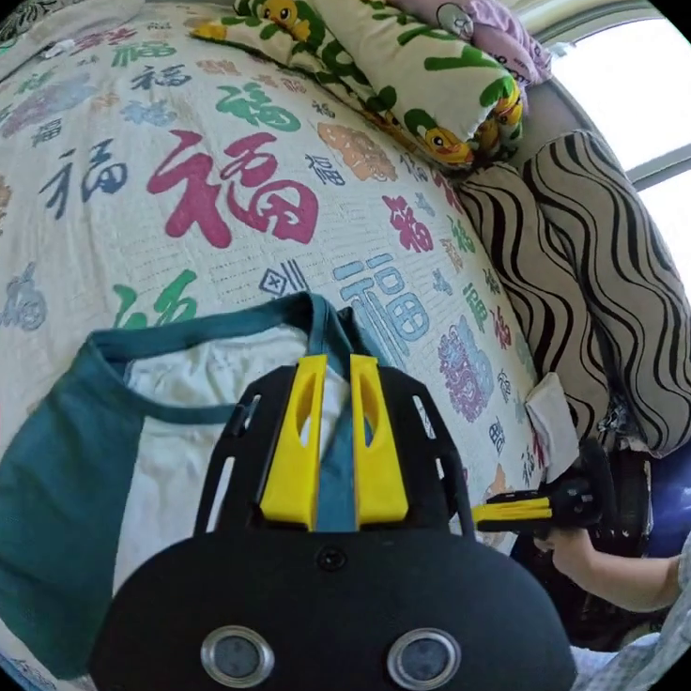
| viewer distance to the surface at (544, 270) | 58 centimeters |
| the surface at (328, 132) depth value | 39 centimeters |
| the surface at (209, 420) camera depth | 18 centimeters |
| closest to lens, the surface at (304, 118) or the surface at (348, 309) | the surface at (348, 309) |
